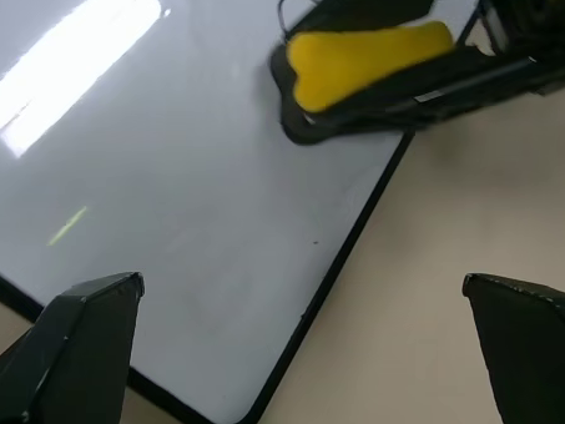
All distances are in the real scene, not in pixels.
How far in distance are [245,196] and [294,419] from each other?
7.2 centimetres

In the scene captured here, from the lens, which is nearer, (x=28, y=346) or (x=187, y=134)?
(x=28, y=346)

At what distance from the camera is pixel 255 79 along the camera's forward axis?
16.3 centimetres

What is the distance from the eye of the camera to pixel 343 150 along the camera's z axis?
0.584ft

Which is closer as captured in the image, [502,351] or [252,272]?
[502,351]

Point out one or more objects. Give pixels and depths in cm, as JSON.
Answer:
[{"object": "yellow eraser", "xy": [366, 55], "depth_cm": 15.9}]

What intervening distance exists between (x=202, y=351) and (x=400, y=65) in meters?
0.109

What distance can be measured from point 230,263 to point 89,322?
7.7cm

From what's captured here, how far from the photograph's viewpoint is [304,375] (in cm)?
15.8

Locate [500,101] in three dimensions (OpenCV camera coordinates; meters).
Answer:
(0.063, -0.032, 0.147)

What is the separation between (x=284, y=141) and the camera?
0.165 m

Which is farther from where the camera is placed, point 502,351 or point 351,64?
point 351,64

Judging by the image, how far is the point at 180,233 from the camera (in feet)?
0.461

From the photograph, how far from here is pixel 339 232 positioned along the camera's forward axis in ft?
0.569

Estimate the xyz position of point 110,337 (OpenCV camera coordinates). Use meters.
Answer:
(-0.030, 0.022, 0.082)

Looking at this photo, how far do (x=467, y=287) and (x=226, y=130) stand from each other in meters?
0.085

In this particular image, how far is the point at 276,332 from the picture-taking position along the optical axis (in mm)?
154

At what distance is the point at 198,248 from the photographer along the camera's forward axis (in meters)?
0.143
